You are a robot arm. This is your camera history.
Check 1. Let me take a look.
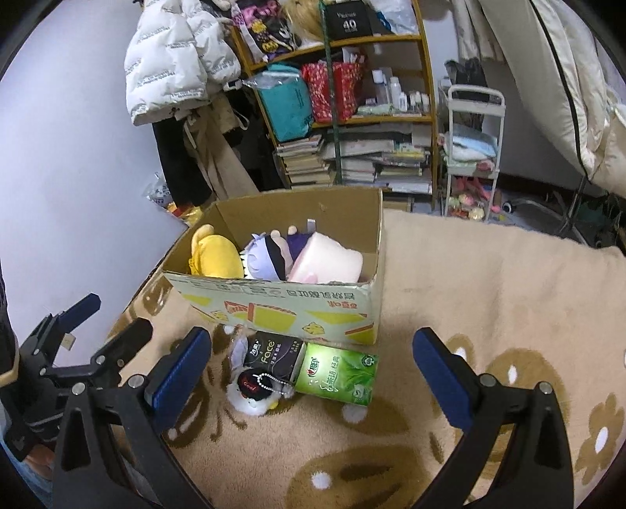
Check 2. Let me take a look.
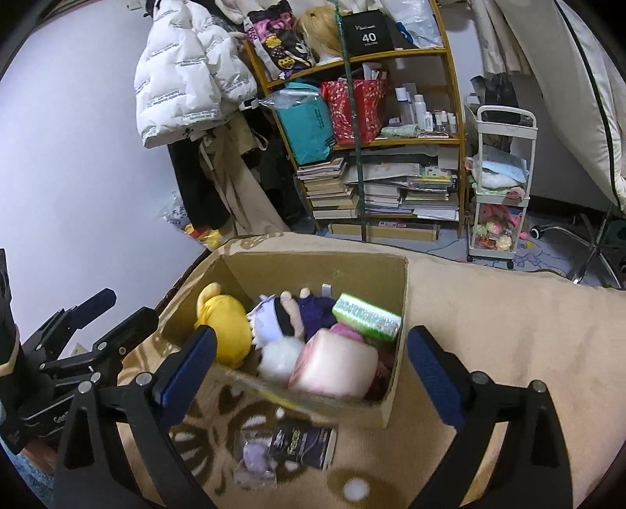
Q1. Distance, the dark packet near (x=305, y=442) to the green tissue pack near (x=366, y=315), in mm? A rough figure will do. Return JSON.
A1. {"estimate_mm": 146}

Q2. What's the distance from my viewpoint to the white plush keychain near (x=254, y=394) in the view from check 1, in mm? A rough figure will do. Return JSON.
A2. {"estimate_mm": 211}

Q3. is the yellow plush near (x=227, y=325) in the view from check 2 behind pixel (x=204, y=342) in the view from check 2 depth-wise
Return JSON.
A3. {"estimate": true}

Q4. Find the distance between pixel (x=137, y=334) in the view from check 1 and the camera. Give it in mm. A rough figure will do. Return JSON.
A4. {"estimate_mm": 121}

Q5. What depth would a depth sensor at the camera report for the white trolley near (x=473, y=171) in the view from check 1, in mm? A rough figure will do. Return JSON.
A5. {"estimate_mm": 633}

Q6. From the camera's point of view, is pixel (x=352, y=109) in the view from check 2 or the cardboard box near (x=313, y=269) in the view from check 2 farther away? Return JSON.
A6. {"estimate": "pixel (x=352, y=109) in the view from check 2"}

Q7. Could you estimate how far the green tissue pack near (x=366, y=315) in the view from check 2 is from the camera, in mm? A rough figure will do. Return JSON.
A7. {"estimate_mm": 237}

